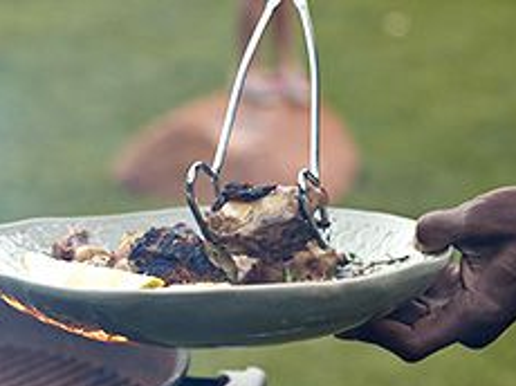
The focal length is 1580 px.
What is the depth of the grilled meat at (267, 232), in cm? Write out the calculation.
Opposite edges: (206, 212), (346, 261)
Actual size ≈ 18.3 cm
Size in the image = √((346 − 206)² + (261 − 212)²) = 148 px
Distance from the camera = focal length × actual size ÷ size in the image = 1580 × 18.3 ÷ 148 = 195.4 cm
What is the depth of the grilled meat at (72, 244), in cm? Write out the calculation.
Opposite edges: (85, 230), (57, 258)
Actual size ≈ 5.2 cm
Size in the image = √((85 − 57)² + (258 − 230)²) = 40 px
Distance from the camera = focal length × actual size ÷ size in the image = 1580 × 5.2 ÷ 40 = 205.4 cm
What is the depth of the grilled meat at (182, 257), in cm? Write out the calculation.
Opposite edges: (129, 245), (225, 280)
Actual size ≈ 12.8 cm
Size in the image = √((225 − 129)² + (280 − 245)²) = 102 px
Distance from the camera = focal length × actual size ÷ size in the image = 1580 × 12.8 ÷ 102 = 198.3 cm
